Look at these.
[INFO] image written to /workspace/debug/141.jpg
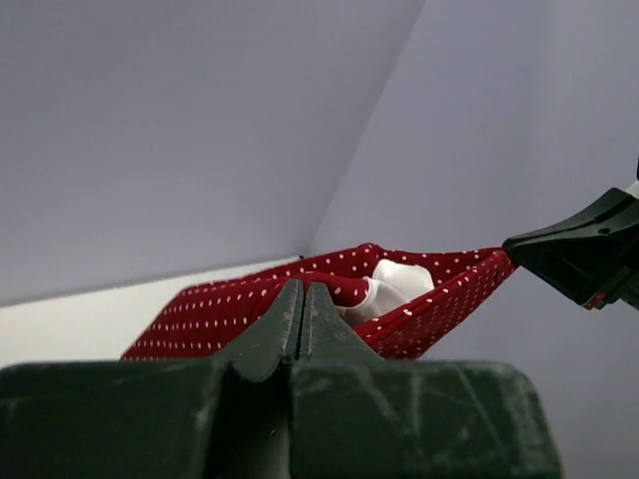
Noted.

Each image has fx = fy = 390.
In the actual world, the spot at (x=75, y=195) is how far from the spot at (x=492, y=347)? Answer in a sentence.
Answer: Measured in 3D, the distance from the spot at (x=75, y=195) to the spot at (x=492, y=347) is 34.3 inches.
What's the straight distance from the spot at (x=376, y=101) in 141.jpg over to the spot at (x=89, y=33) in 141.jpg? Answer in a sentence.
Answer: The estimated distance from the spot at (x=89, y=33) in 141.jpg to the spot at (x=376, y=101) in 141.jpg is 25.1 inches.
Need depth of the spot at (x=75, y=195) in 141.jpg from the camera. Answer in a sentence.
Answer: Relative to the camera, the spot at (x=75, y=195) in 141.jpg sits at a depth of 26.0 inches.
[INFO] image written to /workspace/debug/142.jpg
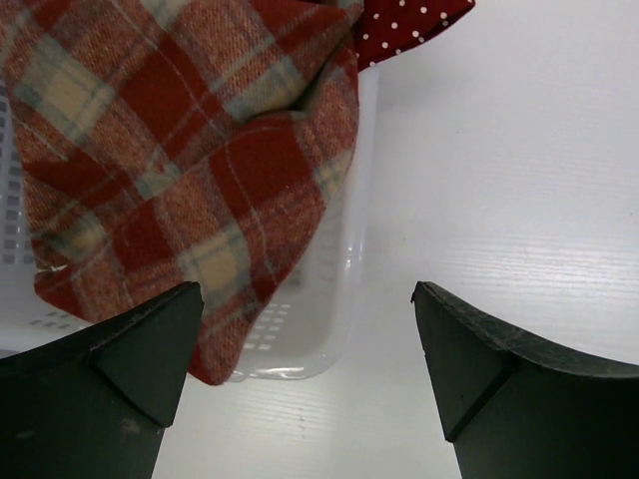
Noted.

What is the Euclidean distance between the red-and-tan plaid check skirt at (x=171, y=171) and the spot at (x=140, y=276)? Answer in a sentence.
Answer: Between the red-and-tan plaid check skirt at (x=171, y=171) and the spot at (x=140, y=276), the distance is 2.6 inches.
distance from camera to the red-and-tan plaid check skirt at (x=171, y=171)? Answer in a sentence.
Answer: The red-and-tan plaid check skirt at (x=171, y=171) sits 9.3 inches from the camera.
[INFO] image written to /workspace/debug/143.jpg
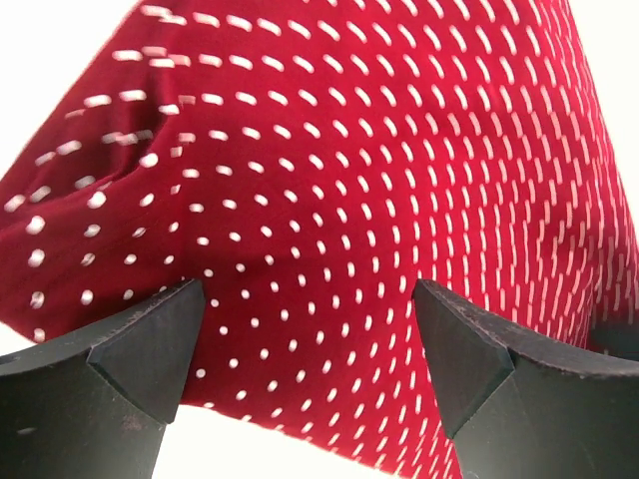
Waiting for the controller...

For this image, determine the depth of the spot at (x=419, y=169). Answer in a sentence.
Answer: Seen from the camera, the spot at (x=419, y=169) lies at a depth of 6.6 inches.
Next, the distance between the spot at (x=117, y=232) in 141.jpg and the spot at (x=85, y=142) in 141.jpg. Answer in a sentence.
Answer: In the real scene, the spot at (x=117, y=232) in 141.jpg and the spot at (x=85, y=142) in 141.jpg are separated by 7.8 inches, point to point.
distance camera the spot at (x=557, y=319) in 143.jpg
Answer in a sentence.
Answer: The camera sees the spot at (x=557, y=319) in 143.jpg at a depth of 9.8 inches.
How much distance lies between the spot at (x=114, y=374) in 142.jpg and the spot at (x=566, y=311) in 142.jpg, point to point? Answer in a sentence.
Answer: The distance separating the spot at (x=114, y=374) in 142.jpg and the spot at (x=566, y=311) in 142.jpg is roughly 13.2 inches.
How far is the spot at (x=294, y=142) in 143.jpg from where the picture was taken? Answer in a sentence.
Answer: The distance between the lens and the spot at (x=294, y=142) in 143.jpg is 5.5 inches.
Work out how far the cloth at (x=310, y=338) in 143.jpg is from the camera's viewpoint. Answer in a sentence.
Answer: The range from the camera to the cloth at (x=310, y=338) in 143.jpg is 6.4 inches.
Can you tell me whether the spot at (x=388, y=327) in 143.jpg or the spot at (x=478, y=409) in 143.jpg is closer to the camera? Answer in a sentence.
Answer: Comparing the spot at (x=388, y=327) in 143.jpg with the spot at (x=478, y=409) in 143.jpg, the nearer to the camera is the spot at (x=478, y=409) in 143.jpg.
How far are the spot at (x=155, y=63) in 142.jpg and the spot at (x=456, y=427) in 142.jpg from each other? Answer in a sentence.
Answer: In the real scene, the spot at (x=155, y=63) in 142.jpg and the spot at (x=456, y=427) in 142.jpg are separated by 8.8 inches, point to point.
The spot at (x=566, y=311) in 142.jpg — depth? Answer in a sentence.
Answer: The distance from the camera to the spot at (x=566, y=311) in 142.jpg comes out to 12.4 inches.
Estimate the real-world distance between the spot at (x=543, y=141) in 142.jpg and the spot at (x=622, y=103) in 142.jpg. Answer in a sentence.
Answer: The spot at (x=543, y=141) in 142.jpg and the spot at (x=622, y=103) in 142.jpg are 2.7 inches apart.
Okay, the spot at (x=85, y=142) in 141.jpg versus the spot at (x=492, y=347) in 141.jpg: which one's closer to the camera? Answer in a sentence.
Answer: Of the two, the spot at (x=85, y=142) in 141.jpg and the spot at (x=492, y=347) in 141.jpg, the one nearest the camera is the spot at (x=85, y=142) in 141.jpg.
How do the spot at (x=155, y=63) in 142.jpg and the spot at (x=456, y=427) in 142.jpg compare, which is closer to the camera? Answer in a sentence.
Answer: Weighing the spot at (x=155, y=63) in 142.jpg against the spot at (x=456, y=427) in 142.jpg for camera distance, the nearer is the spot at (x=456, y=427) in 142.jpg.
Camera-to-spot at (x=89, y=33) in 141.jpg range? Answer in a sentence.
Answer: Measured from the camera, the spot at (x=89, y=33) in 141.jpg is 20.7 inches away.
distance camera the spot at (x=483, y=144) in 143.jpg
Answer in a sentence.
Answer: The distance between the lens and the spot at (x=483, y=144) in 143.jpg is 7.1 inches.
